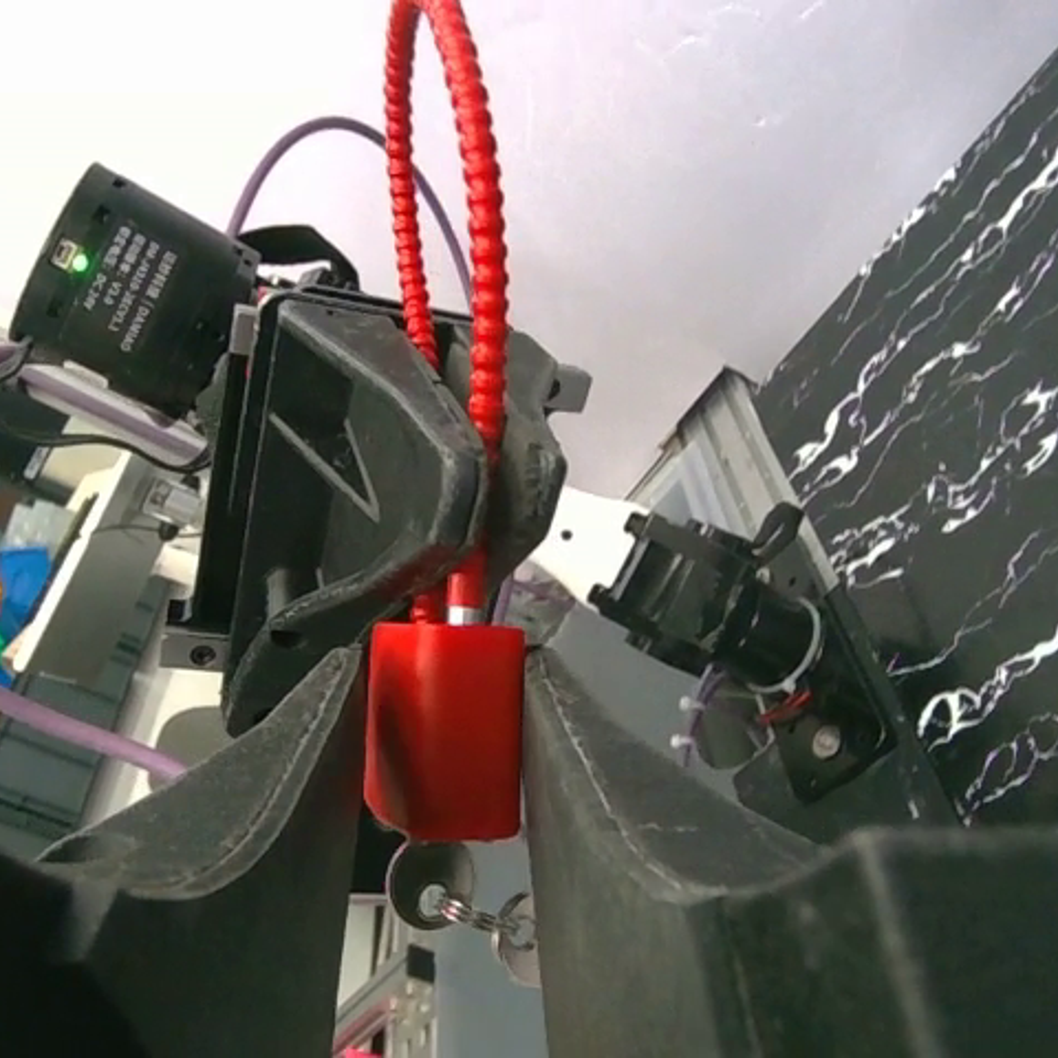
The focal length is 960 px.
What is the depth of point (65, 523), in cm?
322.2
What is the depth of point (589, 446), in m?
0.890
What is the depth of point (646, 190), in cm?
74.8
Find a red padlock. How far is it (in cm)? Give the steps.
Pixel: (441, 783)
Opposite edges: (440, 841), (448, 625)
Apparent span = √((448 - 440)² + (841 - 625)²) = 216 px
Actual span ≈ 3.0 cm
Distance = focal length × actual span / apparent span = 960 × 3.0 / 216 = 13.3 cm
